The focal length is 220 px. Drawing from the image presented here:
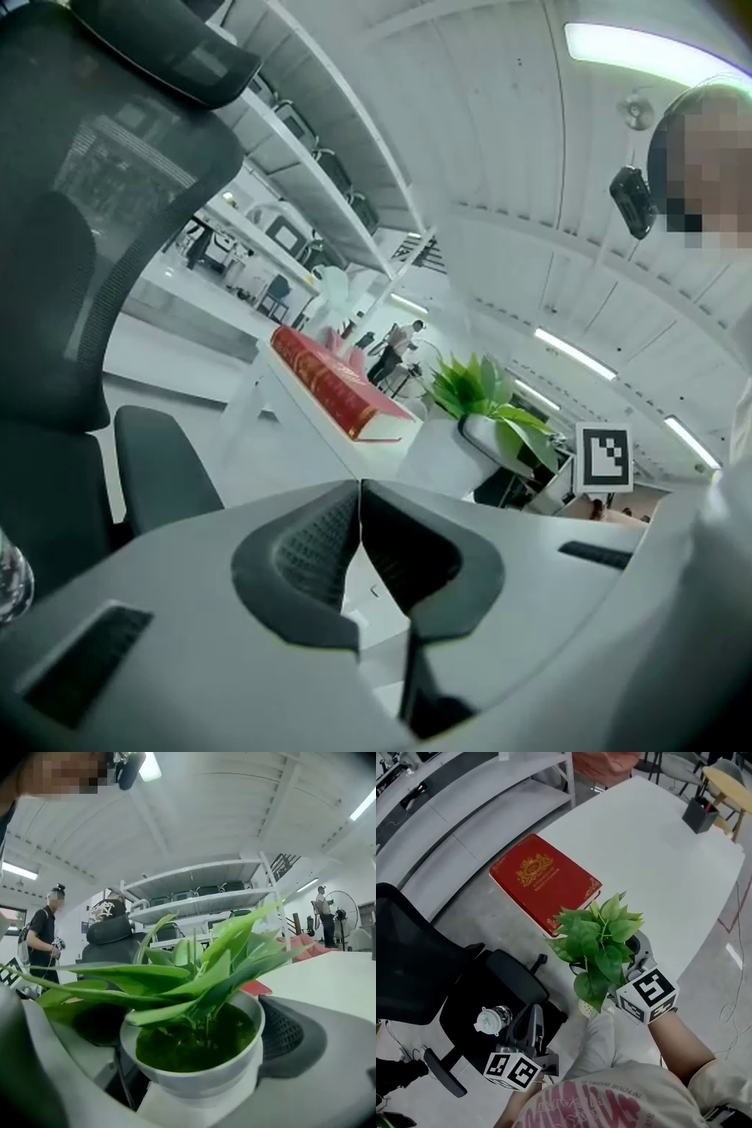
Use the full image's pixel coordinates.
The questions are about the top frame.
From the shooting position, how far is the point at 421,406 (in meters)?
2.46

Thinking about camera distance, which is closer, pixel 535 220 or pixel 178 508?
pixel 178 508

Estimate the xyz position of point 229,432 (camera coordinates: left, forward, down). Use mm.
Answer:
(304, 404, 121)

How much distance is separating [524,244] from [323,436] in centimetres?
302.2

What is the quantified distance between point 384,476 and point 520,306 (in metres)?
3.98

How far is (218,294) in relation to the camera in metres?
1.16

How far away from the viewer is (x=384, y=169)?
1.09 meters

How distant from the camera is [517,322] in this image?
3565mm

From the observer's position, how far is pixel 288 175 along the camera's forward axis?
93.8cm

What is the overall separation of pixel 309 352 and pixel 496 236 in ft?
9.85

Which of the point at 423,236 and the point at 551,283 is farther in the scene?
the point at 551,283

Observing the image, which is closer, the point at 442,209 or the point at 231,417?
the point at 231,417

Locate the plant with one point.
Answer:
[485, 394]

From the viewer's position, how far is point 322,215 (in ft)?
4.08

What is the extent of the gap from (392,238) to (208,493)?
7.466 feet

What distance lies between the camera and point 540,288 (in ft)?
8.30

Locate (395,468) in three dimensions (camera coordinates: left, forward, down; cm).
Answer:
(-2.7, 28.6, 12.4)

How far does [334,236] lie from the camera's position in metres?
1.49
